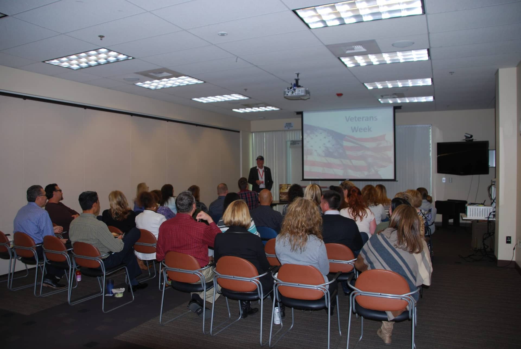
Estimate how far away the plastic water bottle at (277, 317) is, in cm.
368.2
